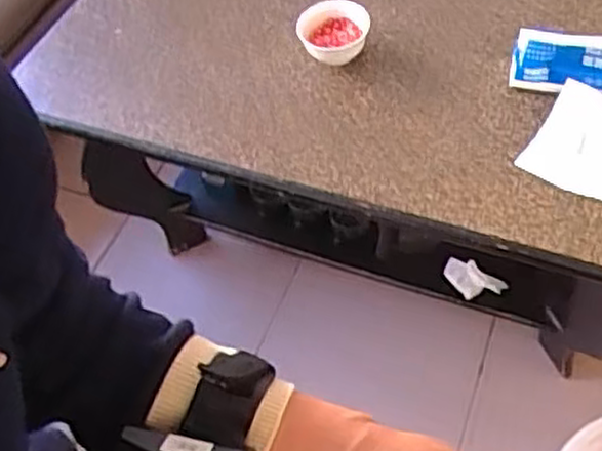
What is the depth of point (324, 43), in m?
1.199
